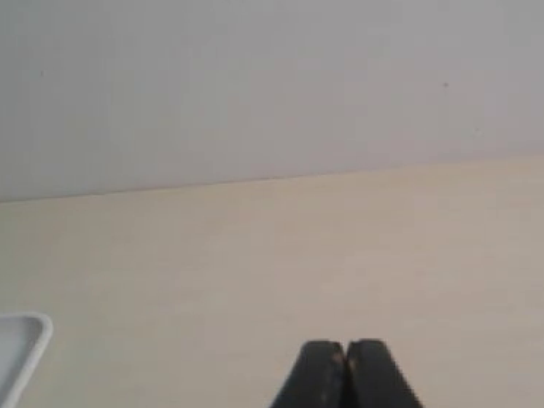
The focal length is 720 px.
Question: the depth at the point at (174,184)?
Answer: 0.702 m

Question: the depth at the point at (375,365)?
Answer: 0.105 m

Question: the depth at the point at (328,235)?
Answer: 0.592 m

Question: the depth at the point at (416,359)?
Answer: 0.446 m

